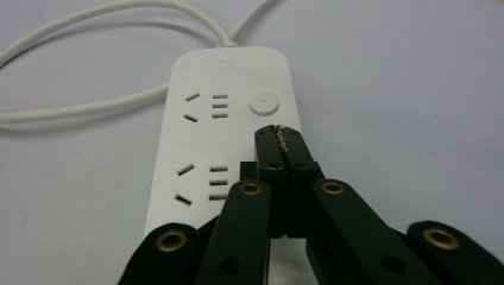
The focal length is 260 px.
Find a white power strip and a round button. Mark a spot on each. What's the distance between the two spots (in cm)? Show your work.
White power strip: at (222, 132), depth ≈ 11.5 cm
Round button: at (265, 103), depth ≈ 12.1 cm
Gap in the image plane ≈ 2.4 cm
Depth gap = 12.1 − 11.5 = 0.6 cm
Total distance = √(gap in the image plane² + depth gap²) = √(2.4² + 0.6²) = 2.5 cm
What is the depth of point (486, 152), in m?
0.14
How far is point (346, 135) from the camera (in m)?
0.15
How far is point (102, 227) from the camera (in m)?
0.12
